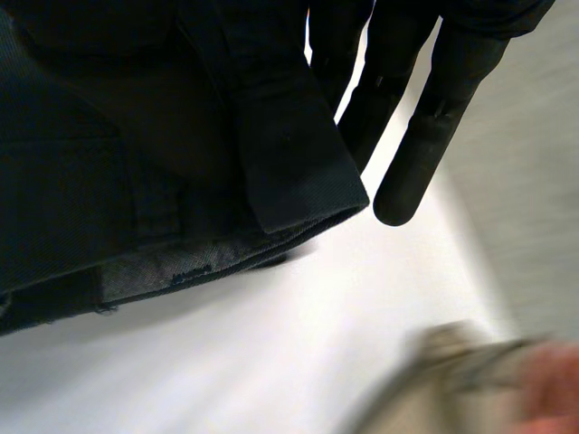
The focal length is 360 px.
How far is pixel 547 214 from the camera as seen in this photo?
1.753 feet

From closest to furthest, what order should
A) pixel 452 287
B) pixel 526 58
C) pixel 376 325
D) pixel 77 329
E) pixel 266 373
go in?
pixel 77 329, pixel 266 373, pixel 376 325, pixel 452 287, pixel 526 58

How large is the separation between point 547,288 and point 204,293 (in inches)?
22.89

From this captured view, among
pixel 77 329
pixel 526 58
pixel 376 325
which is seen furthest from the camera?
pixel 526 58

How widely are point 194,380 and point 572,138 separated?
1.908 ft

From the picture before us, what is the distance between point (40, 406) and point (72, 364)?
0.017 m

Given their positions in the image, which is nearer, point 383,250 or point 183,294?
point 183,294

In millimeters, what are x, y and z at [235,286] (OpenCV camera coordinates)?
(-31, 44, 218)

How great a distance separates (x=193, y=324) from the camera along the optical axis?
19.3cm

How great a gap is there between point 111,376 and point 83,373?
0.039 ft

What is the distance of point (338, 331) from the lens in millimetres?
260

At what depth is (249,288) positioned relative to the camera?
22.3 centimetres

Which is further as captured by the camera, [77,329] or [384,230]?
[384,230]

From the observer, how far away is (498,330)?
0.444m

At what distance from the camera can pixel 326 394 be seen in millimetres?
233

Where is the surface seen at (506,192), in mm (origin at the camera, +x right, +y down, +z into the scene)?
(351, -35, 565)

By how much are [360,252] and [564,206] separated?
0.406 meters

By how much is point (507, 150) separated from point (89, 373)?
0.612 metres

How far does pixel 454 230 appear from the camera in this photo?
0.459 metres

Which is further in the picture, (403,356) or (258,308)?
(403,356)

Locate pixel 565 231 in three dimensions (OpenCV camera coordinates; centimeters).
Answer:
(41.5, 2.5, 52.4)

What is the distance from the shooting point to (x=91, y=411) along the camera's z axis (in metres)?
0.151

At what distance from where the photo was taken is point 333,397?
0.236 meters
